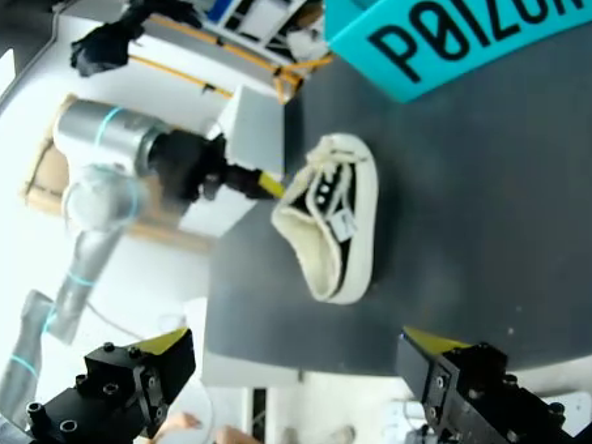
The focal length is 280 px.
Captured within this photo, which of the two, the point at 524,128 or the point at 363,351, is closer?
the point at 524,128

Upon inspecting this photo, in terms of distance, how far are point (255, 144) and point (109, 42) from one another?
4.635ft

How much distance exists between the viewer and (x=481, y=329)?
205 millimetres

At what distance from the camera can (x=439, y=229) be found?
0.280 metres

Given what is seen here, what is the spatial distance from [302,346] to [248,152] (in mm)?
416

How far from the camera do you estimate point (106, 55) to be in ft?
3.588

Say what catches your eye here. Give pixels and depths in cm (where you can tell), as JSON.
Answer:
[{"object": "teal box", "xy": [467, 5]}, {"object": "shoe", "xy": [332, 218], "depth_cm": 33.5}]

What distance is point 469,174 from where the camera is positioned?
10.35 inches

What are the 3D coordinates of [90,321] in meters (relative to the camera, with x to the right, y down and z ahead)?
(-1.139, 0.535, 1.149)

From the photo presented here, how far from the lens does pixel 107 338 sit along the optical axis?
1182 millimetres

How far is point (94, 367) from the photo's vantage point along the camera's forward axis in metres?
0.059

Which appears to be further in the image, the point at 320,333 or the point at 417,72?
the point at 320,333

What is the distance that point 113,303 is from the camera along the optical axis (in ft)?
4.183

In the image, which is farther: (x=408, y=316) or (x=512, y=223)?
(x=408, y=316)

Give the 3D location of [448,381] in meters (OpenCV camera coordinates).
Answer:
(0.047, 0.048, 0.064)

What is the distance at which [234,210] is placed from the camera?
2.442 ft

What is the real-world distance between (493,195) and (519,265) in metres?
0.079

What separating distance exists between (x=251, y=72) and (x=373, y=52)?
2242mm
